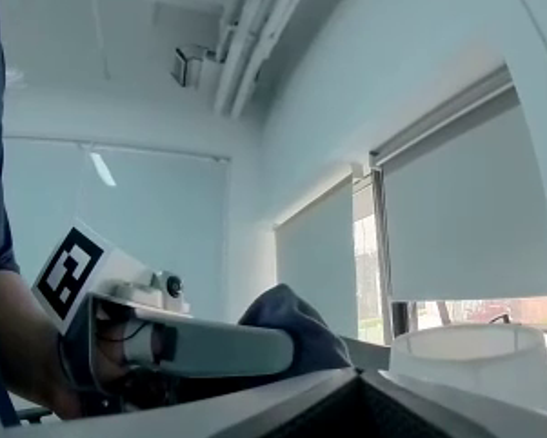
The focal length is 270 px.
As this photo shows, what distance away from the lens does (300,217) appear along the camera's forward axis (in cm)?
191.2

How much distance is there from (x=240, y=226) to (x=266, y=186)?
16.10 inches

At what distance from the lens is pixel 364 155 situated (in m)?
1.20

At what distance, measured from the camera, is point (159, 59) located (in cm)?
263.8

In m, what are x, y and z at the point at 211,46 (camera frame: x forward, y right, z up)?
(2.704, -0.713, 1.736)

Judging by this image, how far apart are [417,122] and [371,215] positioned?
469 millimetres

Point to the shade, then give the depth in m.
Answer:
(477, 366), 0.109 m

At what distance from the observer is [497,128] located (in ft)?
1.97

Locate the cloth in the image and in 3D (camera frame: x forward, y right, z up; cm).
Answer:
(289, 324), at (15.8, 0.8, -6.2)

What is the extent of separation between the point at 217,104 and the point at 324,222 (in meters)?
1.63

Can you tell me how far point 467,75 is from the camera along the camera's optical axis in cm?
63.9

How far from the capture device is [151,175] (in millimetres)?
2458

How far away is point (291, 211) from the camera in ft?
6.52

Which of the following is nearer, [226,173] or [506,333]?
[506,333]

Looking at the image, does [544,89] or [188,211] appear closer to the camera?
[544,89]

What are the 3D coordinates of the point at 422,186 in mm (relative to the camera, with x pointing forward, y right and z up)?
(891, 529, 129)

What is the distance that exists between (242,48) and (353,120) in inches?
48.69

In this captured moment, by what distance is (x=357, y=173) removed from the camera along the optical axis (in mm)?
1305

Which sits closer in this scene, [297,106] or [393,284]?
[393,284]
